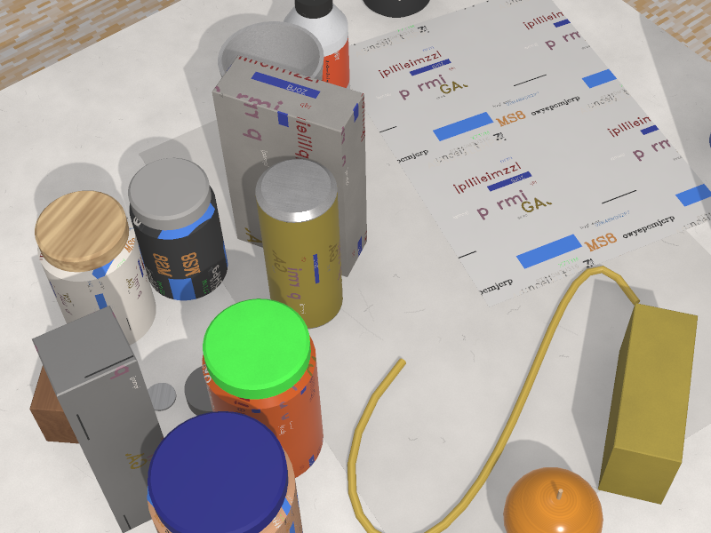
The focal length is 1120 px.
Would you say the box at (105, 408) lies more than 80cm from where the camera is?
No.
Can you tell how far the point at (115, 489) is from the camera? I need it in cm.
About 67.6cm.
Next: the jar at (95, 260) or the point at (676, 218), which is closer to the camera?
The jar at (95, 260).
Depth estimate for the point at (500, 516), please. I need it in cm.
About 72.5cm.
